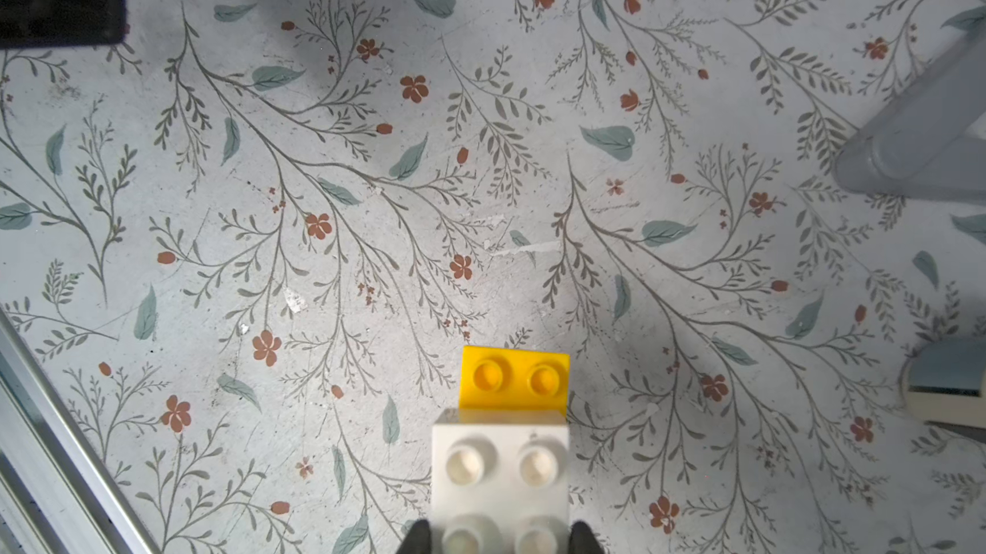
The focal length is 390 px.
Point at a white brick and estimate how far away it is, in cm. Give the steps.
Location: (500, 463)
Opposite edges: (433, 541), (567, 541)
Apparent size = 567 - 433 = 134 px
True size ≈ 2.8 cm
Depth = focal length × true size / apparent size = 390 × 2.8 / 134 = 8.1 cm
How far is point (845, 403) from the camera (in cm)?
22.8
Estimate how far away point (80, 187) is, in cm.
22.8
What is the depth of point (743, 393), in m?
0.228
